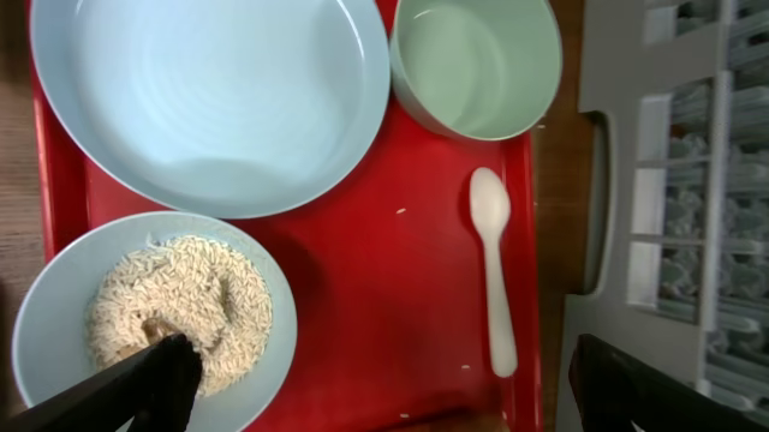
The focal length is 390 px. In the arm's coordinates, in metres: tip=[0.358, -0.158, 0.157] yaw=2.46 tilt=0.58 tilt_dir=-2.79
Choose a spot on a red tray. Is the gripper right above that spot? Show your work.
Red tray: at (380, 263)
Going straight down, the gripper lands at: (301, 277)
Error right in the picture: about 0.054 m
Error up in the picture: about 0.009 m
Picture right, in the arm's axes = (cos(yaw), sin(yaw)) = (cos(2.46), sin(2.46)) = (-0.777, 0.630)
Picture up, in the arm's axes = (-sin(yaw), cos(yaw)) = (-0.630, -0.777)
Move = error right * picture right + error up * picture up = 0.054 * (-0.777, 0.630) + 0.009 * (-0.630, -0.777) = (-0.048, 0.027) m
Target = tip + move = (0.358, -0.158) + (-0.048, 0.027) = (0.310, -0.131) m
Length of the move = sqrt((-0.048)^2 + 0.027^2) = 0.055 m
Lined up (within 0.02 m)? 0.055 >= 0.02, so no
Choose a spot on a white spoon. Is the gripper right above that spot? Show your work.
White spoon: at (489, 199)
Going straight down, the gripper lands at: (301, 277)
Error right in the picture: about 0.136 m
Error up in the picture: about 0.055 m
Picture right, in the arm's axes = (cos(yaw), sin(yaw)) = (cos(2.46), sin(2.46)) = (-0.777, 0.630)
Picture up, in the arm's axes = (-sin(yaw), cos(yaw)) = (-0.630, -0.777)
Move = error right * picture right + error up * picture up = 0.136 * (-0.777, 0.630) + 0.055 * (-0.630, -0.777) = (-0.140, 0.043) m
Target = tip + move = (0.358, -0.158) + (-0.140, 0.043) = (0.218, -0.115) m
Length of the move = sqrt((-0.140)^2 + 0.043^2) = 0.146 m
Lined up (within 0.02 m)? 0.146 >= 0.02, so no
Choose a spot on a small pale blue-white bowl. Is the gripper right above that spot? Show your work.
Small pale blue-white bowl: at (52, 359)
Going straight down, the gripper lands at: (301, 277)
Error right in the picture: about -0.118 m
Error up in the picture: about -0.032 m
Picture right, in the arm's axes = (cos(yaw), sin(yaw)) = (cos(2.46), sin(2.46)) = (-0.777, 0.630)
Picture up, in the arm's axes = (-sin(yaw), cos(yaw)) = (-0.630, -0.777)
Move = error right * picture right + error up * picture up = -0.118 * (-0.777, 0.630) + (-0.032) * (-0.630, -0.777) = (0.112, -0.049) m
Target = tip + move = (0.358, -0.158) + (0.112, -0.049) = (0.470, -0.207) m
Length of the move = sqrt(0.112^2 + (-0.049)^2) = 0.122 m
Lined up (within 0.02 m)? 0.122 >= 0.02, so no
